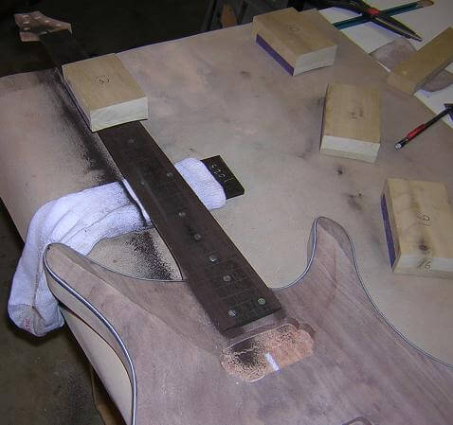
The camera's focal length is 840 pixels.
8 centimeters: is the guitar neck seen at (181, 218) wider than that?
No
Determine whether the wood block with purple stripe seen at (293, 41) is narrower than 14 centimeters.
Yes
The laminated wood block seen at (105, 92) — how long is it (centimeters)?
~11 centimeters
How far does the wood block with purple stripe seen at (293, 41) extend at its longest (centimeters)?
~12 centimeters
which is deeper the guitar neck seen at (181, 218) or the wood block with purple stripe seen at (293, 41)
The wood block with purple stripe
